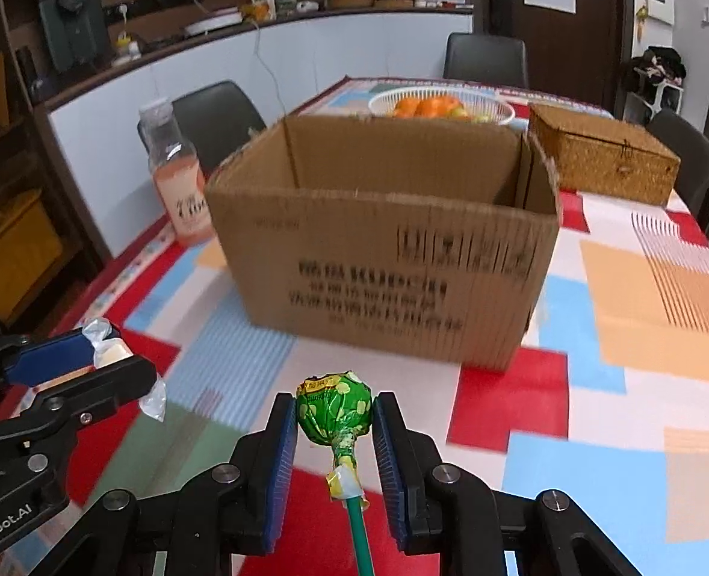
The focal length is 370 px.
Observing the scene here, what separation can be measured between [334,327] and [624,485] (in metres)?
0.269

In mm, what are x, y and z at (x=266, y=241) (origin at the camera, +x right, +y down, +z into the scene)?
(-60, -32, 249)

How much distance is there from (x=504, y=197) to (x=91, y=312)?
0.479 meters

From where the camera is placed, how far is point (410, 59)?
1.685 meters

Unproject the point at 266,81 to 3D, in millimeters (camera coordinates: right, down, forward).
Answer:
(-387, -951, 1481)

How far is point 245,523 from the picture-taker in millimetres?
61

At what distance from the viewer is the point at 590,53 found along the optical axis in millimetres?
1610

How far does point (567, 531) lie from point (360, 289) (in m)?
0.212

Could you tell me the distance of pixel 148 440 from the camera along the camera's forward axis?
255 millimetres

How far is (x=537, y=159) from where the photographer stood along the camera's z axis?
0.244 meters

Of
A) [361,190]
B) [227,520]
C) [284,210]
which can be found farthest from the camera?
[361,190]

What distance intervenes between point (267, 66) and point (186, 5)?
1.968 feet

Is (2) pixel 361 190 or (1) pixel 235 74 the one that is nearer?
(2) pixel 361 190

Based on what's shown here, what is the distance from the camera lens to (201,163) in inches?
33.49

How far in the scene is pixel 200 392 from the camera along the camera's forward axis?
290 millimetres

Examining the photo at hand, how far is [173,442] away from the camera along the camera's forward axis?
25.5cm

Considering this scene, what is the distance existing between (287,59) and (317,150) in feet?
5.353

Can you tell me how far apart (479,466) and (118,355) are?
0.759 feet

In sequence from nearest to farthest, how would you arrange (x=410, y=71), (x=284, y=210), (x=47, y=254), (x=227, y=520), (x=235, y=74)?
1. (x=227, y=520)
2. (x=284, y=210)
3. (x=47, y=254)
4. (x=235, y=74)
5. (x=410, y=71)

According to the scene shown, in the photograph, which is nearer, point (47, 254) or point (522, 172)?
point (522, 172)

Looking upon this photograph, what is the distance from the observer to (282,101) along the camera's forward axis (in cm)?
162.9

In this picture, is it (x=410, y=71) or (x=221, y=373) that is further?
(x=410, y=71)

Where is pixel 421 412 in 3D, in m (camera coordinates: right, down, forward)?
(0.051, 0.093, 0.265)
